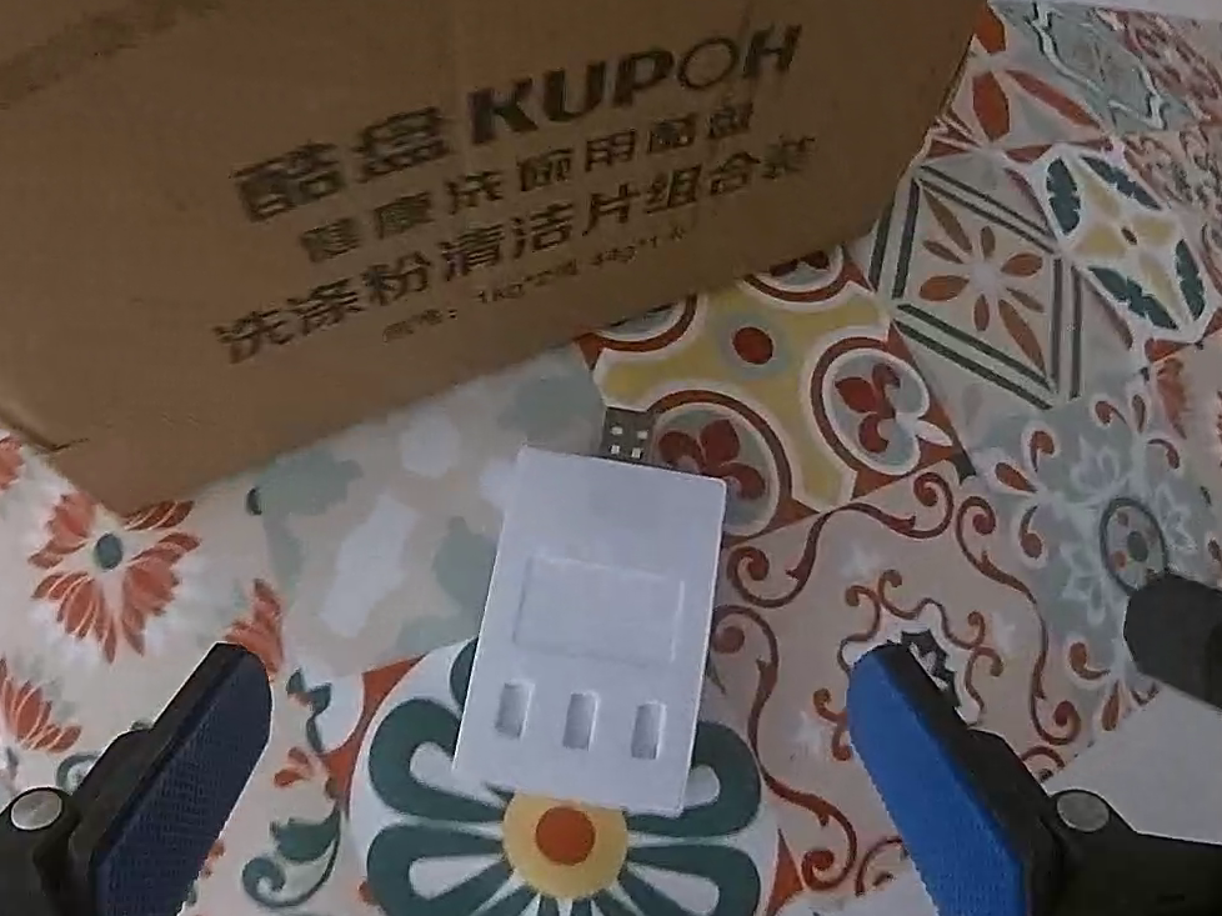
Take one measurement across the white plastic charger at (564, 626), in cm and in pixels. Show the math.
Real size ≈ 4.8 cm
Endpoints: (483, 612), (707, 652)
Size in the image = √((707 - 483)² + (652 - 612)²) = 228 px
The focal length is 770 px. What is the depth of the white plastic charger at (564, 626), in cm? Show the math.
Depth = focal length × real size / size in the image = 770 × 4.8 / 228 = 16.2 cm
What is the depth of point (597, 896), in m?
0.148
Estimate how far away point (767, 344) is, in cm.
20.6
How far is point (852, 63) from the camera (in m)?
0.135
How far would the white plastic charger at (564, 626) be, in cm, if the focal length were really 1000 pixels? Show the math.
Depth = focal length × real size / size in the image = 1000 × 4.8 / 228 = 21.1 cm
